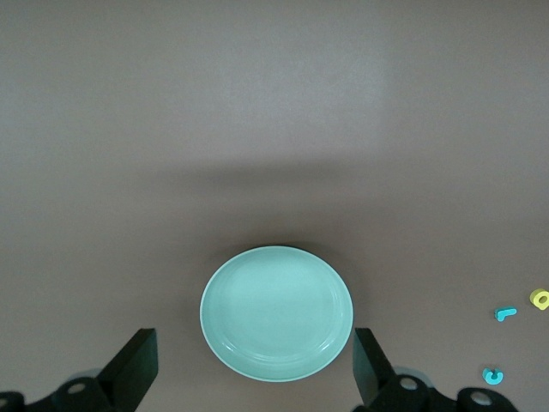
Q1. I'm wondering whether the pale mint-green plate is less wide than 0.3 metres.
A1. yes

Q2. Where along the depth axis is the pale mint-green plate, counting from the camera? (Unit: m)
A2. 0.448 metres

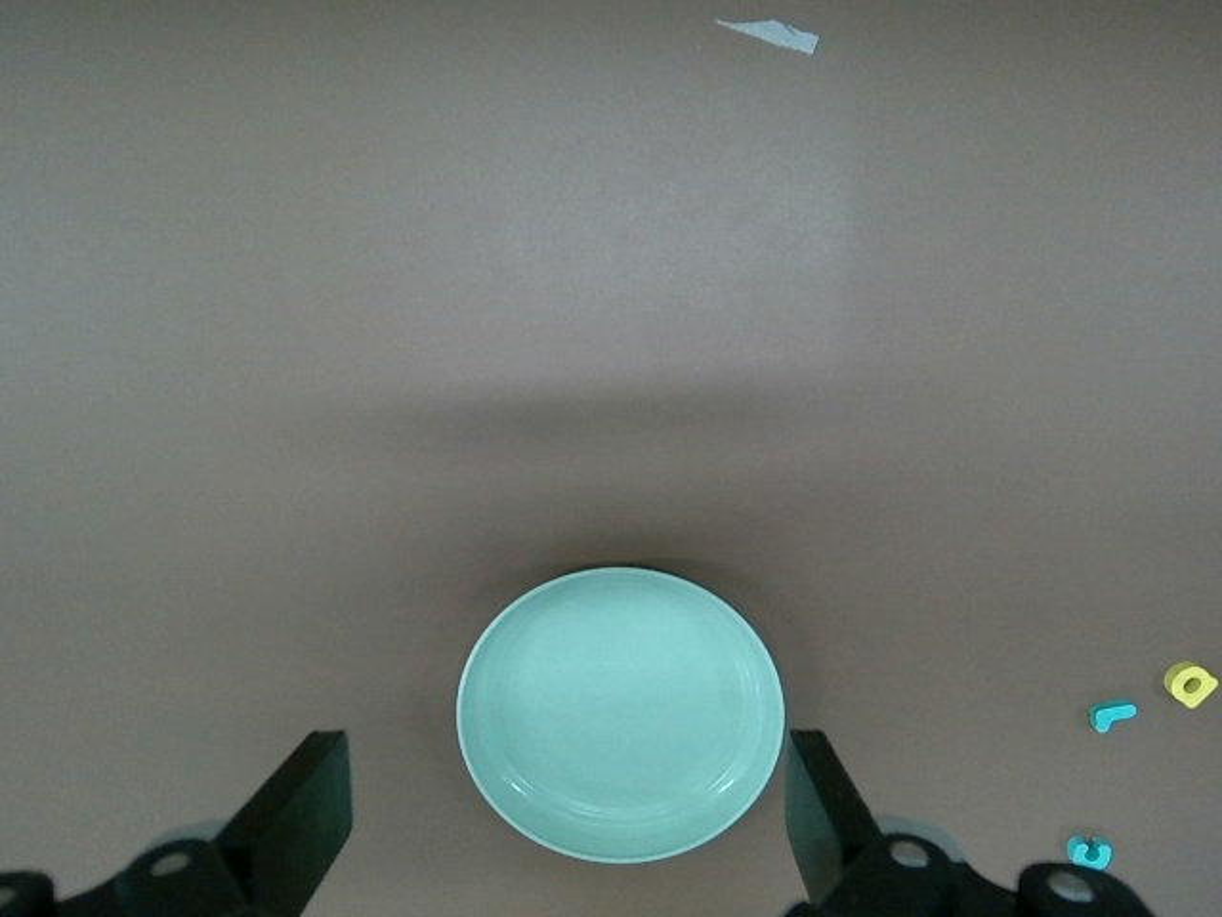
Q3. Where along the depth axis is the pale mint-green plate, counting from the camera? (Unit: m)
A3. 0.467 metres

